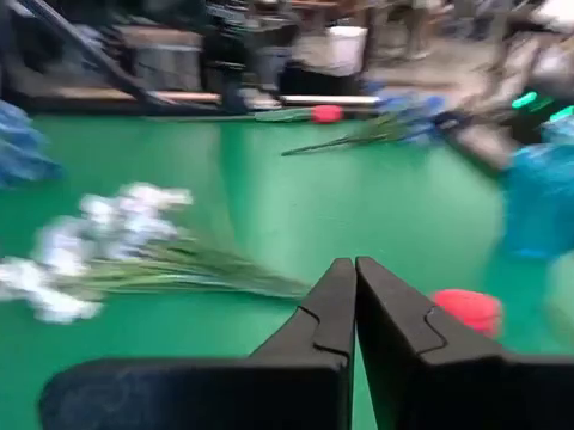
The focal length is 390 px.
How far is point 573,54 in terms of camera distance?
297.5 cm

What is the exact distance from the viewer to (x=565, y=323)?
296mm

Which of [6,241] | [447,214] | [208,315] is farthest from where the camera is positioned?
[447,214]

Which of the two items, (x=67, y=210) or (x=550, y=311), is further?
(x=67, y=210)

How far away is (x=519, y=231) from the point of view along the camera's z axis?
367mm

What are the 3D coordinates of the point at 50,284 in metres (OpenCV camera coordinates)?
(-0.171, 0.051, 0.291)

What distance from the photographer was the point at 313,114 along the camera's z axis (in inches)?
28.71

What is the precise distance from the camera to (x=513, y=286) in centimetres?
33.3

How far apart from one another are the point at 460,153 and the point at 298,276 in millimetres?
427

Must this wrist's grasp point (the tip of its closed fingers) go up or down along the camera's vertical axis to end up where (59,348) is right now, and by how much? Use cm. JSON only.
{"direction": "down", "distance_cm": 6.8}

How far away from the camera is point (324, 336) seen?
63mm

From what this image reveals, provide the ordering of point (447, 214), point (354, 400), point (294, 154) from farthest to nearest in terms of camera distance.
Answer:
1. point (294, 154)
2. point (447, 214)
3. point (354, 400)

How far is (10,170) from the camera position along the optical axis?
443 millimetres

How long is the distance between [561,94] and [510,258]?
10.804ft

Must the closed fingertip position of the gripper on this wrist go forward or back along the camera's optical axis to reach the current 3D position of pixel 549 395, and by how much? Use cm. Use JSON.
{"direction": "back", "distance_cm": 7.6}

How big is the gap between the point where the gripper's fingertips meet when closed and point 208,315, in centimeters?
20.1

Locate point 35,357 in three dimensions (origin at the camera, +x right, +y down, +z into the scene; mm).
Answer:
(-157, 90, 251)

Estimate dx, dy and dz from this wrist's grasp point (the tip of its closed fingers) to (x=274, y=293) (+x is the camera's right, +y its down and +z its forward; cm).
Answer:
(-2.7, 4.4, 20.2)

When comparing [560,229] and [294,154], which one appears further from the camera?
[294,154]

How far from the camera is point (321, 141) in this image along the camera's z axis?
24.66 inches

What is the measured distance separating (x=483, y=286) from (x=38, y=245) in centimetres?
39.5

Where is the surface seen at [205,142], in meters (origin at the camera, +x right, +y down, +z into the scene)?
(-0.122, -0.109, 0.590)

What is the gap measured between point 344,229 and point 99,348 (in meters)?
0.240

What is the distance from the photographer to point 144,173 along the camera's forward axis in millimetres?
489

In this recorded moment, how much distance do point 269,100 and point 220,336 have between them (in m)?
0.578

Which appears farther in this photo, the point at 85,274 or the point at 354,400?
the point at 85,274

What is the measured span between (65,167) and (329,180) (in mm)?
328
